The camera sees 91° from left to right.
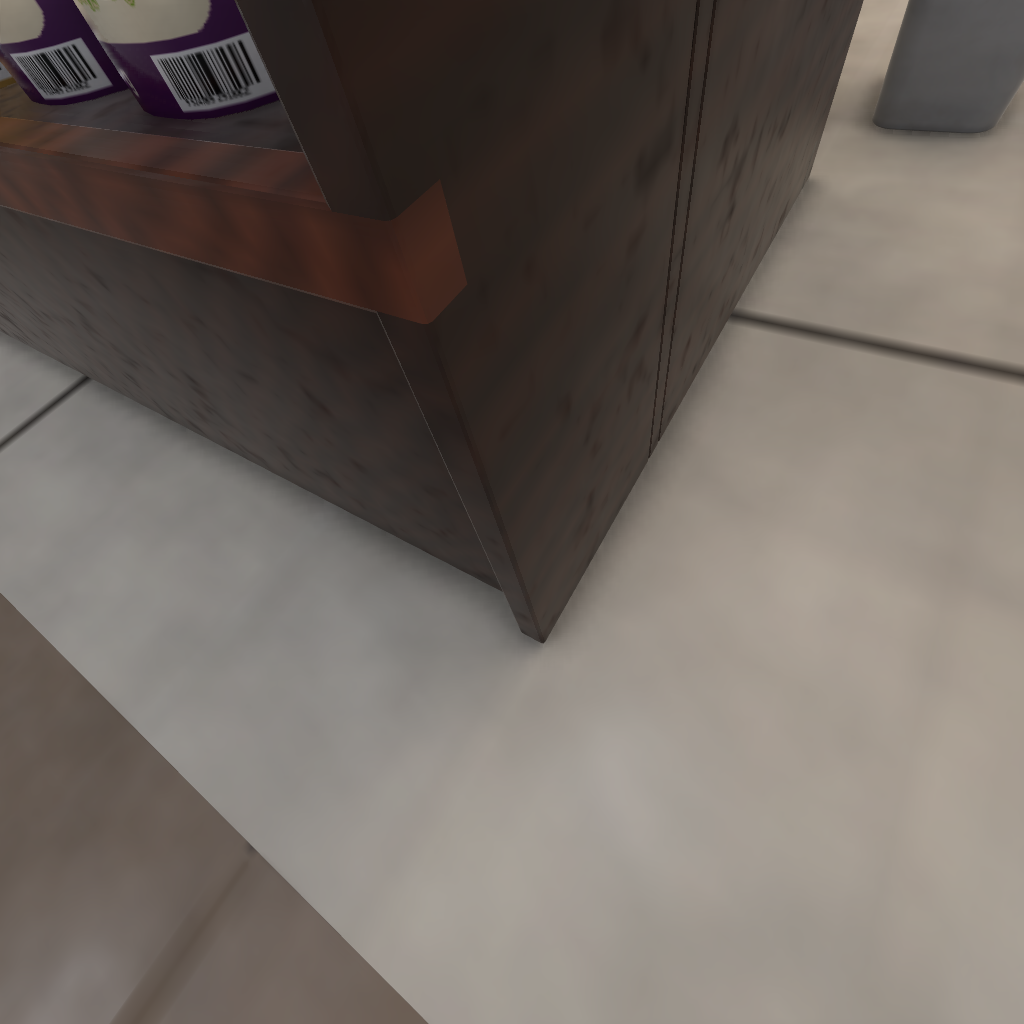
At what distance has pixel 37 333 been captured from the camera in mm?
856

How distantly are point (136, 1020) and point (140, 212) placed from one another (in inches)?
24.03

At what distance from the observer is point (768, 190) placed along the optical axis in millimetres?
637

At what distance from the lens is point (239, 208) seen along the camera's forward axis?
0.20 metres

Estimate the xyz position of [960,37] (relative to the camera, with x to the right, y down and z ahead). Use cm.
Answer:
(72.8, -77.0, 80.5)

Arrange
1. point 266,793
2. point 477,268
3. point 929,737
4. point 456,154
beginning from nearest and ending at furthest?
1. point 456,154
2. point 477,268
3. point 929,737
4. point 266,793

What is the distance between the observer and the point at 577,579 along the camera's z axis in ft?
1.78

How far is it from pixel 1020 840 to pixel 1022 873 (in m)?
0.02

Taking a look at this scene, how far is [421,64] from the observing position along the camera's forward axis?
146mm

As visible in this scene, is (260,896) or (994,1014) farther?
(260,896)

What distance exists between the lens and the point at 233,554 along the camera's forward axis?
65.9 centimetres

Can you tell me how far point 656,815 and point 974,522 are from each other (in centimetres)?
44.8

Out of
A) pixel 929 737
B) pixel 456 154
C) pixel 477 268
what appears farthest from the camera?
pixel 929 737

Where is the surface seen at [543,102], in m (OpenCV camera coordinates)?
(0.013, -0.164, 0.199)

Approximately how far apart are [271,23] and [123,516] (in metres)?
0.80

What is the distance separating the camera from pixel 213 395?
0.56 metres

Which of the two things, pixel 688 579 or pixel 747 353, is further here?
pixel 747 353

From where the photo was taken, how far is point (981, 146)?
0.86 metres

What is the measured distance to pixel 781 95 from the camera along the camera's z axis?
20.22 inches

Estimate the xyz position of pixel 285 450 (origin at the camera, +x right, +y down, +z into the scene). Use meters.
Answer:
(-0.265, -0.072, 0.581)

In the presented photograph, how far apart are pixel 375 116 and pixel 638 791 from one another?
49.4 cm

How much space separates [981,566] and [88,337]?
1.09 m

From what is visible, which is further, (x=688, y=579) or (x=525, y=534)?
(x=688, y=579)
